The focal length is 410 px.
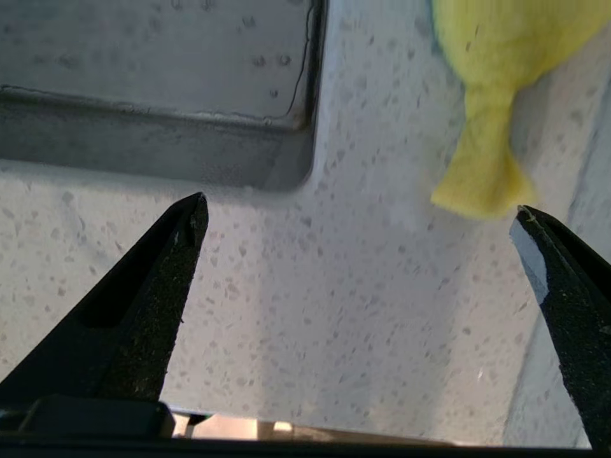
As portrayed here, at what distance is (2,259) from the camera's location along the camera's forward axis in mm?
172

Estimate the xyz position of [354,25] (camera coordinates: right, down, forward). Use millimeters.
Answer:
(17, -70, 140)

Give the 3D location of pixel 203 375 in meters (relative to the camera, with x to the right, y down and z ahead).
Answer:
(-0.045, 0.065, 0.181)

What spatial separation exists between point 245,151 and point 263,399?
0.745 ft

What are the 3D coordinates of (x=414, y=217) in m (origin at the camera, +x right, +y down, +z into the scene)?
(0.042, -0.004, 0.157)

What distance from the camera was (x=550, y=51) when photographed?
12.3cm

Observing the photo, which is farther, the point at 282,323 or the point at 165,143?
the point at 165,143

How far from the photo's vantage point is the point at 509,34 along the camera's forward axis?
12.3 cm

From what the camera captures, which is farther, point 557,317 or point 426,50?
point 426,50

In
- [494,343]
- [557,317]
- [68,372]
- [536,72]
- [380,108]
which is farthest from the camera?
[494,343]

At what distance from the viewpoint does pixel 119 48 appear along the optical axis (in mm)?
358

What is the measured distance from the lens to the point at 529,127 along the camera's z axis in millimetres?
145

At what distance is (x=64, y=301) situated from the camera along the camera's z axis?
6.92 inches

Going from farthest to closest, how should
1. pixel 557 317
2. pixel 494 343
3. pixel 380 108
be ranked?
pixel 494 343
pixel 380 108
pixel 557 317

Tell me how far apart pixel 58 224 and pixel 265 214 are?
3.29 inches

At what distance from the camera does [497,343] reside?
17.0cm

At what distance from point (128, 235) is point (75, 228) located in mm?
21

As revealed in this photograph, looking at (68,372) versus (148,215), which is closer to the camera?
(68,372)

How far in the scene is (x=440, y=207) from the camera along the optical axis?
15.6 centimetres

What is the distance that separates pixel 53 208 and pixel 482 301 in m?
0.18

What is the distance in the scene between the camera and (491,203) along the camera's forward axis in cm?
14.2

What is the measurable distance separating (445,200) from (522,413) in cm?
10.1

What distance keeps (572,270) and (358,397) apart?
0.388ft
